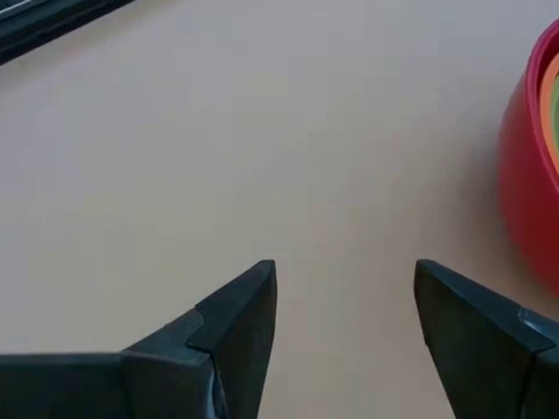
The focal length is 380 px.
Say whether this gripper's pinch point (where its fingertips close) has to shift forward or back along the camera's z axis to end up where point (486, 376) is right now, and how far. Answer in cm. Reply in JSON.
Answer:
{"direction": "back", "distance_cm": 4.1}

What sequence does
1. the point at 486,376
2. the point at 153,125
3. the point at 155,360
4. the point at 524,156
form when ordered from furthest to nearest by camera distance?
the point at 153,125, the point at 524,156, the point at 486,376, the point at 155,360

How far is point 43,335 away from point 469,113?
379 mm

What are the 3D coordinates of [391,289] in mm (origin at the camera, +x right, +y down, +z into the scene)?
(81, 57, 264)

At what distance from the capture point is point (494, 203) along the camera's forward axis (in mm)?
307

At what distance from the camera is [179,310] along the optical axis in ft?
0.794

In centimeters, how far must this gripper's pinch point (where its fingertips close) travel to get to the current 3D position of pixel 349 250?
16.8

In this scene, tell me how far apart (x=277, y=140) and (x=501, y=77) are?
10.10 inches

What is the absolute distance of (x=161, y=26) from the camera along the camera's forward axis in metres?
0.338

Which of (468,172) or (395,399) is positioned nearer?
(395,399)

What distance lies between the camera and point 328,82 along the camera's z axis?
339mm

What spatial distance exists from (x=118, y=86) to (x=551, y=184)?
0.310 meters

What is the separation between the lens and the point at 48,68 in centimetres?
30.5

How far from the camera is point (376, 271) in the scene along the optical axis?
10.57 inches

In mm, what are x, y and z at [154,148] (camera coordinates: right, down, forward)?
(-92, -45, 288)

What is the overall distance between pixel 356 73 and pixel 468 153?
12.6 centimetres

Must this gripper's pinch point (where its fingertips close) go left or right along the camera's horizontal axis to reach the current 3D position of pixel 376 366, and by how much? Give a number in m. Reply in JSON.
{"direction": "right", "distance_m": 0.045}

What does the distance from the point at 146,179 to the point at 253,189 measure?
7.6 centimetres

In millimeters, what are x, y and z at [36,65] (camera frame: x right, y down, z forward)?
(-186, -111, 305)

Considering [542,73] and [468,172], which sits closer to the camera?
[542,73]

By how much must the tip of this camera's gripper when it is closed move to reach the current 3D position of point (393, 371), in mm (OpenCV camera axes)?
(56, 87, 133)

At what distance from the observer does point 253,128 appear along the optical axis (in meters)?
0.307

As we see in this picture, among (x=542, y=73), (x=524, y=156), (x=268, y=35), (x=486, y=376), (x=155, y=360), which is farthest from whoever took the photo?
(x=268, y=35)

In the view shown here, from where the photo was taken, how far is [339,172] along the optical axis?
0.983ft

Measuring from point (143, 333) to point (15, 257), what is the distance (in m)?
0.093

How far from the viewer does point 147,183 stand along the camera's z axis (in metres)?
0.275

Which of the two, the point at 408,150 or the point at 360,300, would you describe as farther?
the point at 408,150
